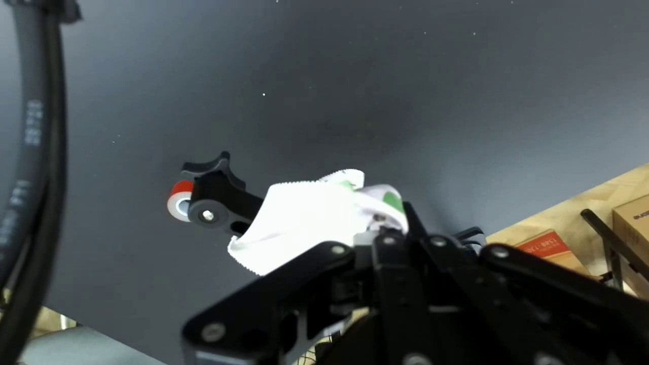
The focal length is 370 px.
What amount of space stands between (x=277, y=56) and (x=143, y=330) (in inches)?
22.36

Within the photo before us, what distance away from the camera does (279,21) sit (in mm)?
380

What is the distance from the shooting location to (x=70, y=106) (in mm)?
407

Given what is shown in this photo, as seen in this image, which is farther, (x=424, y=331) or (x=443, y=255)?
(x=443, y=255)

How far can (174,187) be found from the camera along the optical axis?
48.3 cm

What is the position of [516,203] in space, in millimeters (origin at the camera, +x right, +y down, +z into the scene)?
(298, 29, 583)

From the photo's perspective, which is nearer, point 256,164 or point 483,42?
point 483,42

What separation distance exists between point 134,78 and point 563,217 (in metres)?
1.945

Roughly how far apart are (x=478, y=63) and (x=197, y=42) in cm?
31.4

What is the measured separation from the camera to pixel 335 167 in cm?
50.1

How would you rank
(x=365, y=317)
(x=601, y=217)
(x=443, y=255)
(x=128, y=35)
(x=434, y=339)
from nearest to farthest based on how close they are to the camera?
(x=434, y=339) → (x=365, y=317) → (x=443, y=255) → (x=128, y=35) → (x=601, y=217)

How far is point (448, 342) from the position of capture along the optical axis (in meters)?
0.085

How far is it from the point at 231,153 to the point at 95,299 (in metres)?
0.379

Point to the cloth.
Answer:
(309, 218)

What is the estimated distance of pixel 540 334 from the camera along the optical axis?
0.251 ft

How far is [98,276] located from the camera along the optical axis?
0.581m

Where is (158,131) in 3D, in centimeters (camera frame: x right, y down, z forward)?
(-19.7, -6.3, 43.6)

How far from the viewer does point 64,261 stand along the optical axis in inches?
21.71
